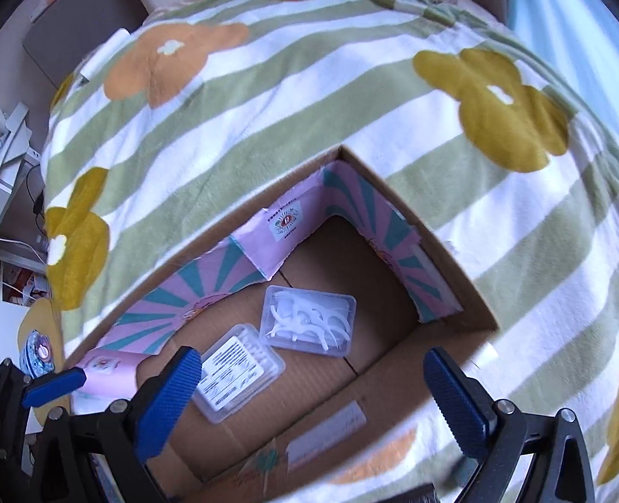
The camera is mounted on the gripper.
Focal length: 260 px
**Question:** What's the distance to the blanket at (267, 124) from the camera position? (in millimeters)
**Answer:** About 287 mm.

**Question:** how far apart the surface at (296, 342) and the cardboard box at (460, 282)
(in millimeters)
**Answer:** Looks like 147 mm.

